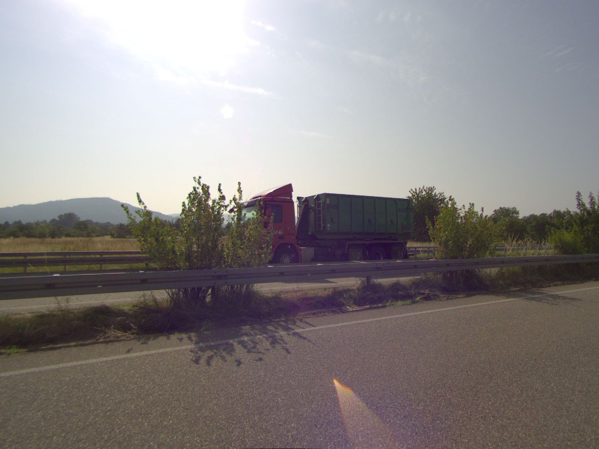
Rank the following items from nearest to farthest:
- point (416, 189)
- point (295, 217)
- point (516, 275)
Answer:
point (516, 275) → point (295, 217) → point (416, 189)

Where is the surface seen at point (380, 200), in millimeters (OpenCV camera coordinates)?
(3946, -1139, 18277)

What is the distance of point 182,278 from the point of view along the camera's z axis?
6.42 m

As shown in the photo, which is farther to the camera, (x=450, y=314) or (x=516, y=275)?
(x=516, y=275)

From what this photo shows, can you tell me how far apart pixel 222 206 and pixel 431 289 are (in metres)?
6.00

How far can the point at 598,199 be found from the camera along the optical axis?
16.3 m

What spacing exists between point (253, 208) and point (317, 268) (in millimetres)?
1861

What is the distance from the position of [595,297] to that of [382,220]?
10.2 m

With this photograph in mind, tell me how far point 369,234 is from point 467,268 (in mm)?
7568

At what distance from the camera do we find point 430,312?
262 inches

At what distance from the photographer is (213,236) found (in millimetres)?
6810

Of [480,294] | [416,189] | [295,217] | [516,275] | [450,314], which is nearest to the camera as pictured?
[450,314]

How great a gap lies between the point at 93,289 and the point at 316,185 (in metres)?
11.5

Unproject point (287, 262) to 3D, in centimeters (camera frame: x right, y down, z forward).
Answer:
(-29, 83, 846)

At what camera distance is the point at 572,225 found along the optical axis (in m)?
16.7

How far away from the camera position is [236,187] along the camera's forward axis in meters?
7.14

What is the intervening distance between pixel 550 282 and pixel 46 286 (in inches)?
522

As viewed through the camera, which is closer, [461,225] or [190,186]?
[190,186]

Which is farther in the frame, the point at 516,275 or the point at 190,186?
the point at 516,275

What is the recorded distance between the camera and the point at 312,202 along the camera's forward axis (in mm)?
15814

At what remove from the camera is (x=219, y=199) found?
23.0 feet

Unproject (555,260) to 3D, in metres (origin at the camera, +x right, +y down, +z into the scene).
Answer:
(9.58, 1.30, 14.30)

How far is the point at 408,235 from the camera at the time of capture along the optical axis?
20201 mm
